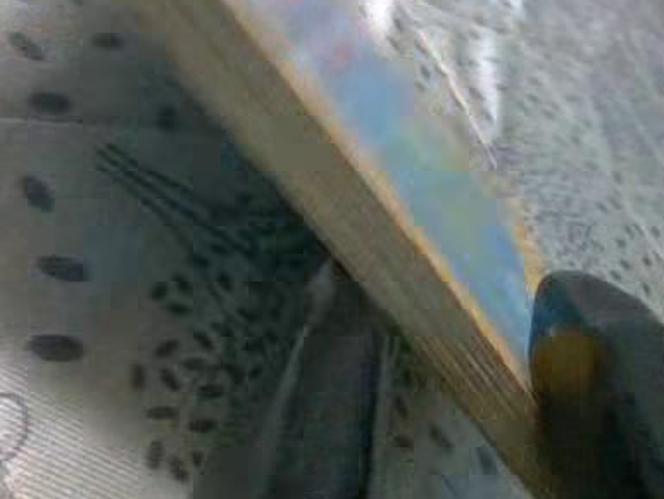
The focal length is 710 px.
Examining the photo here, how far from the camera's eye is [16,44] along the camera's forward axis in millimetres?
166

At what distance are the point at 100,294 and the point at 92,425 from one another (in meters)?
0.027

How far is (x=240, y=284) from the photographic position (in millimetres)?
161

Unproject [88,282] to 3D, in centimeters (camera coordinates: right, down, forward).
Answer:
(-4.6, 0.6, 14.1)

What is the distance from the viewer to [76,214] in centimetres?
14.9

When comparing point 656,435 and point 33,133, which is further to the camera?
point 33,133

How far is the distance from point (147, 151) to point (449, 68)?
17.3 centimetres

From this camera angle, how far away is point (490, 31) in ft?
1.183

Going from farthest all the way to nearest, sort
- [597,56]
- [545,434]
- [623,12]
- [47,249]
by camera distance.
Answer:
[623,12]
[597,56]
[47,249]
[545,434]

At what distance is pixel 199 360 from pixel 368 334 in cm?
7.9

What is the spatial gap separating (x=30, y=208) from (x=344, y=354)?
9.7 centimetres

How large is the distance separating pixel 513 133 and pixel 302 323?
0.829 feet

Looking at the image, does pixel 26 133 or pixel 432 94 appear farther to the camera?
pixel 432 94

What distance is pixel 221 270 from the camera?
6.32 inches

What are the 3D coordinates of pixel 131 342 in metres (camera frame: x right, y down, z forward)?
(-0.038, 0.018, 0.139)

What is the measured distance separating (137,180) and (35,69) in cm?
3.4

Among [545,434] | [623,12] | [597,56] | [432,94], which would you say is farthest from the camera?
[623,12]

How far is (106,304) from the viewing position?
14.1 cm

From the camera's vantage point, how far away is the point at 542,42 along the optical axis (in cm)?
40.6

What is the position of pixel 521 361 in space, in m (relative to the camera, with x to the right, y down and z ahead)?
(0.023, 0.014, 0.083)

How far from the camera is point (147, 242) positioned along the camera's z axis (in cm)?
15.4

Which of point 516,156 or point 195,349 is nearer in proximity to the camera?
point 195,349

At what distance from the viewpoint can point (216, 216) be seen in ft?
0.554
